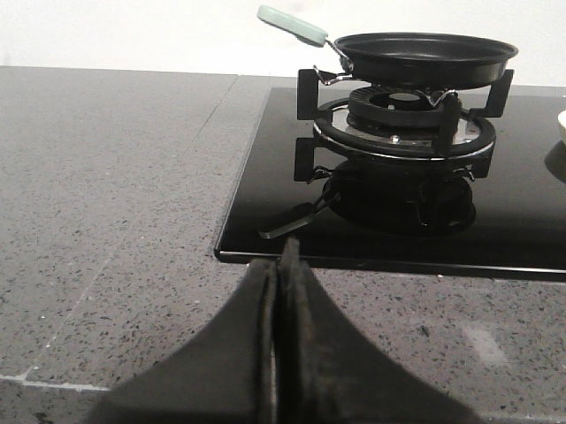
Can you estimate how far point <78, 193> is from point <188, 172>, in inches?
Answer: ~3.3 in
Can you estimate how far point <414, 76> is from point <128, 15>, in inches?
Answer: ~19.8 in
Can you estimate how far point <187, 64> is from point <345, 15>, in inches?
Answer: ~10.2 in
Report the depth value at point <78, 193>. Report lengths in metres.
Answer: ~0.318 m
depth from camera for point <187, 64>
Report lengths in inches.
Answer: ~27.6 in
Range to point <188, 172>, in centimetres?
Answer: ~35.7 cm
